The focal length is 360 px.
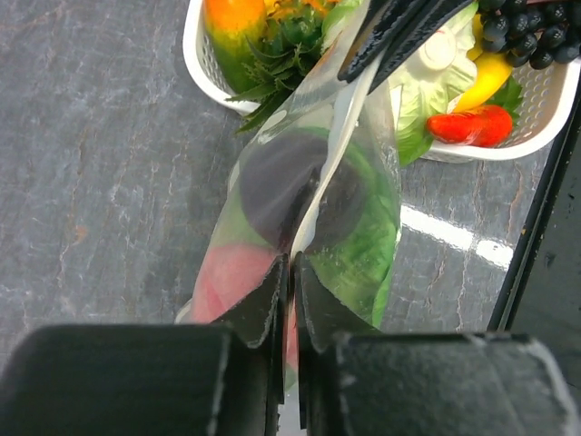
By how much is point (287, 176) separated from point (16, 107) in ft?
1.41

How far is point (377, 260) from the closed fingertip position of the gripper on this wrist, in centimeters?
5.6

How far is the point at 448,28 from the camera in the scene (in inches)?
10.08

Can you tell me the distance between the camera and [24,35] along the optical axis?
0.43 metres

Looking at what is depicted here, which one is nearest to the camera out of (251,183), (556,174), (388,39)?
(388,39)

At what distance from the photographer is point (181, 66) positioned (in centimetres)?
41.9

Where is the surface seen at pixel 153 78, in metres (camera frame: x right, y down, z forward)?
(-0.168, -0.166, 0.417)

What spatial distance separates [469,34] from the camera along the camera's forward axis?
0.27m

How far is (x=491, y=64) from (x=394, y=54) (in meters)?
0.25

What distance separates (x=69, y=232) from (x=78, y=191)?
0.05 m

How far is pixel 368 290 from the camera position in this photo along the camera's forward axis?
0.18m

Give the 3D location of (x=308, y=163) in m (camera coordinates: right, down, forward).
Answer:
(0.005, -0.023, 0.149)

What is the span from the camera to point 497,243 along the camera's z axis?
0.37m

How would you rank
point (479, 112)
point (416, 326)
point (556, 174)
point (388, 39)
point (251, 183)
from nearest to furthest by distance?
1. point (388, 39)
2. point (251, 183)
3. point (479, 112)
4. point (416, 326)
5. point (556, 174)

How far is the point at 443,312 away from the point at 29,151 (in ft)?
1.61

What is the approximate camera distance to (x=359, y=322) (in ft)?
0.28

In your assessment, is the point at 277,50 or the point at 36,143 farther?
the point at 36,143

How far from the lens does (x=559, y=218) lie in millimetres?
377

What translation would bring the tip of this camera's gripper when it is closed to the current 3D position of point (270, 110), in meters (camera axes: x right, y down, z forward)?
(-0.019, -0.108, 0.144)

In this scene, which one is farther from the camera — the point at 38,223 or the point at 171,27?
the point at 171,27

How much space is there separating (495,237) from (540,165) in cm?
9.8

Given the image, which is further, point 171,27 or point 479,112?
point 171,27

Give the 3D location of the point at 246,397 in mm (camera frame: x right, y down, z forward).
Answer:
(-6, 22, 44)

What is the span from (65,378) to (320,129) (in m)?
0.13

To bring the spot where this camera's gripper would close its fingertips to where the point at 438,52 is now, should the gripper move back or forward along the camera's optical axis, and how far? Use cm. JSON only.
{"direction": "forward", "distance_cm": 9.6}

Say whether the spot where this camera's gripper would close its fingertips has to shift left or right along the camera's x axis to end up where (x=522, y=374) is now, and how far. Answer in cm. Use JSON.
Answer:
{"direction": "right", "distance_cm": 2.2}

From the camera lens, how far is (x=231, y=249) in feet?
0.58
